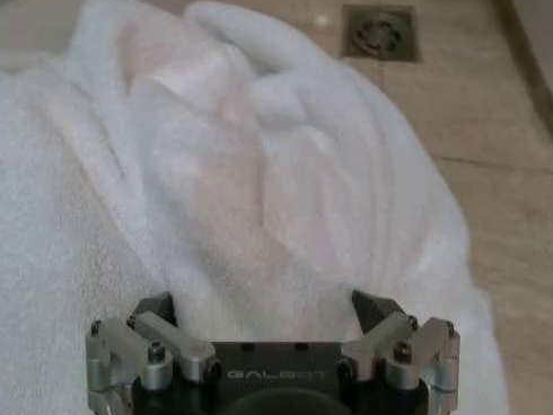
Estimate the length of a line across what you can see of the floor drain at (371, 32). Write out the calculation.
True size ≈ 9.3 cm
Edges: (345, 32), (415, 34)
Size in the image = √((415 − 345)² + (34 − 32)²) = 70 px
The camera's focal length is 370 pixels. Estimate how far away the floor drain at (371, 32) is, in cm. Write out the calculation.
Distance from the camera = focal length × true size / size in the image = 370 × 9.3 / 70 = 49.2 cm
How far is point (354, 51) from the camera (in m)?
0.488
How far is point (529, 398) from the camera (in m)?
0.285
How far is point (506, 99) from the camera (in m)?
0.433
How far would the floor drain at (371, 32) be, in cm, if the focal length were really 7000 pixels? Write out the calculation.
Distance from the camera = focal length × true size / size in the image = 7000 × 9.3 / 70 = 930.0 cm
